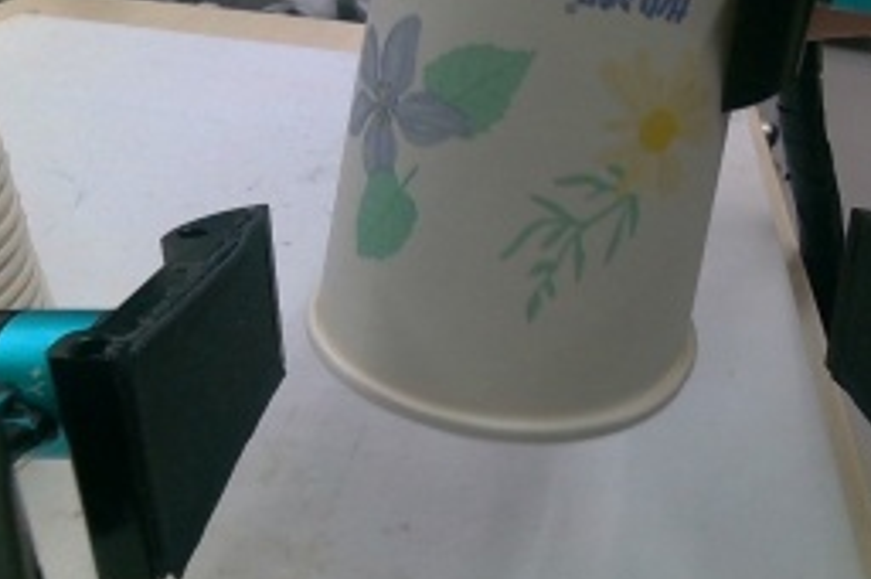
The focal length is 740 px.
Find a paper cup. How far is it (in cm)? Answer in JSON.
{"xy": [532, 165], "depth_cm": 9.6}
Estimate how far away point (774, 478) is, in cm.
21.9
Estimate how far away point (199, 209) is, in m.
0.322
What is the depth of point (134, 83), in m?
0.433
